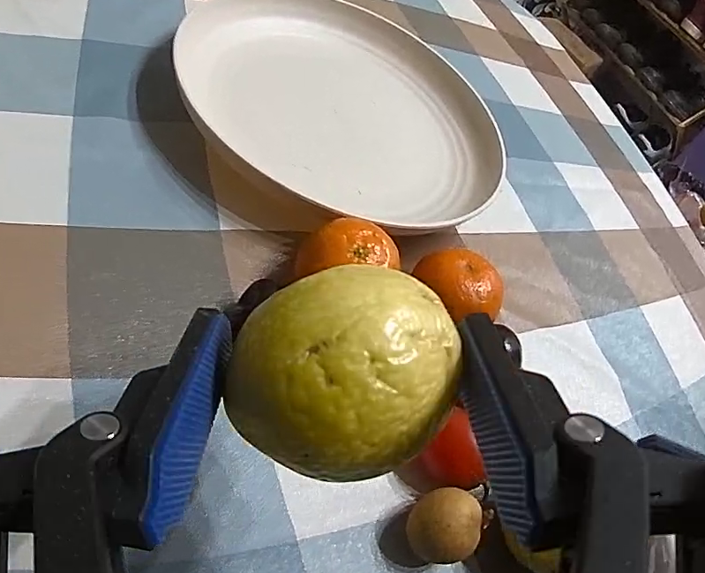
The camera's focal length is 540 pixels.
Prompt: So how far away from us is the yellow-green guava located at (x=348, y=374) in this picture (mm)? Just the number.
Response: 98

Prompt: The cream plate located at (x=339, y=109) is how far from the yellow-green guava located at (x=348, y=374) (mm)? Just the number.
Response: 238

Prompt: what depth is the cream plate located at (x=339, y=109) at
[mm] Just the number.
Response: 304

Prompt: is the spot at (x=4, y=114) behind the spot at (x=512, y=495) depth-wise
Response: Yes

